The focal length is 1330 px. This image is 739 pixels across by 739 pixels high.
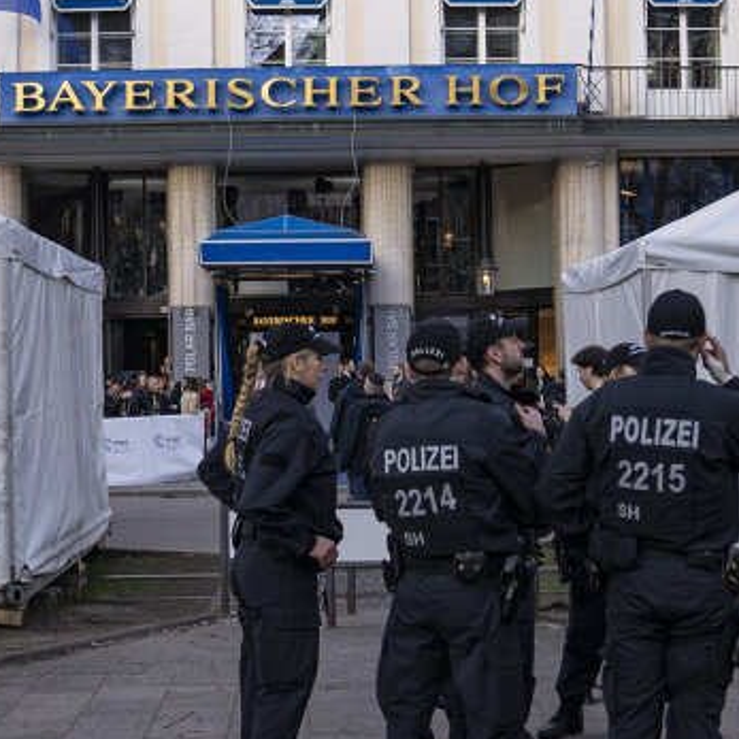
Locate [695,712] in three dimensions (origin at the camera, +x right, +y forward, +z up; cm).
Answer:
(107, 445, -113)

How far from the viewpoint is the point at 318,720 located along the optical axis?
699 cm

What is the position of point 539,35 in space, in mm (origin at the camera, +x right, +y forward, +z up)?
(3298, 25812, 6479)

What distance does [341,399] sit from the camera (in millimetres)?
13583

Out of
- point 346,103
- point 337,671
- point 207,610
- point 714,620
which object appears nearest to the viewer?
point 714,620

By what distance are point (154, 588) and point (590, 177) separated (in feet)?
56.4

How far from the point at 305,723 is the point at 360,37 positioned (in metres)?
20.5

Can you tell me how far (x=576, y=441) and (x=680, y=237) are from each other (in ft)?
21.6

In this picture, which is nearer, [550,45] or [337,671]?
[337,671]

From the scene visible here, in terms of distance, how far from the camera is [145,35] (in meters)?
25.7

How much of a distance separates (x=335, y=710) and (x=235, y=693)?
2.21ft

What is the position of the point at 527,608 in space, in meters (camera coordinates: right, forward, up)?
(0.67, 5.76, -1.02)

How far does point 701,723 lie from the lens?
14.6ft

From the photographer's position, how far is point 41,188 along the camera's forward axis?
27.7m

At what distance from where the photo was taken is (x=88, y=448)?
1197 centimetres

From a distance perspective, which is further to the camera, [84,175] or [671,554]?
[84,175]

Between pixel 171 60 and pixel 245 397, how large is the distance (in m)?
21.0

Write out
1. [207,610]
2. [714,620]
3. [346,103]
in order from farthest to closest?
[346,103] > [207,610] > [714,620]

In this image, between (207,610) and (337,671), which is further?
(207,610)

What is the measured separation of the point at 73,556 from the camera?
10.7 meters

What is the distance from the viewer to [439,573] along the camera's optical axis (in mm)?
4665

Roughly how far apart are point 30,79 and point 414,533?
21.8 m

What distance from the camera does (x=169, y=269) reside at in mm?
26243
